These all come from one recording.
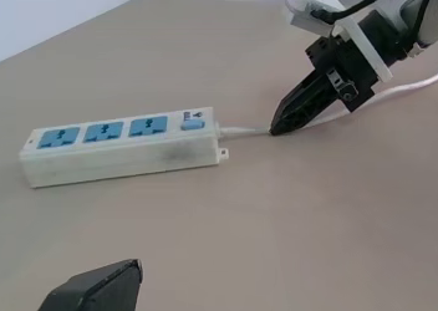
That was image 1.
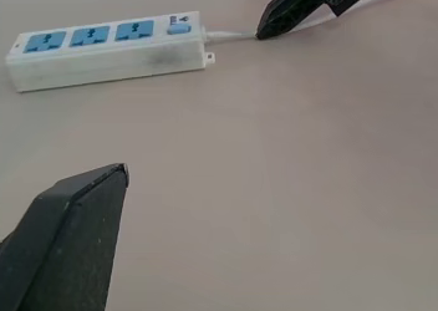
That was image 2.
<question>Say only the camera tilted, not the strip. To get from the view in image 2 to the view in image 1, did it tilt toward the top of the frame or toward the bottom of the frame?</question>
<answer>toward the top of the frame</answer>
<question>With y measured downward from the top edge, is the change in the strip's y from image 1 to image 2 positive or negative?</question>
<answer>negative</answer>
